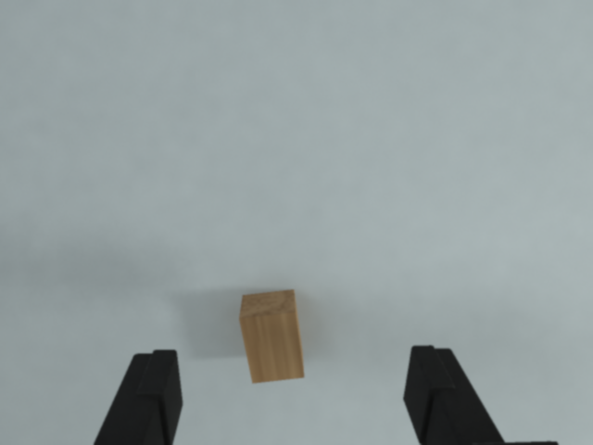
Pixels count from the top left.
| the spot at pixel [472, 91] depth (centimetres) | 17.8 |
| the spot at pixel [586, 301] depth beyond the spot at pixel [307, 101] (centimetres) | 4.8 |
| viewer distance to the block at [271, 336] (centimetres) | 20.2 |
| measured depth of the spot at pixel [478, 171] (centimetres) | 19.3 |
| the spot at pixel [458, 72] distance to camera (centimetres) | 17.5 |
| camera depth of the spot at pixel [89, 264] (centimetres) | 20.5 |
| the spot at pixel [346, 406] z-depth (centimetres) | 25.0 |
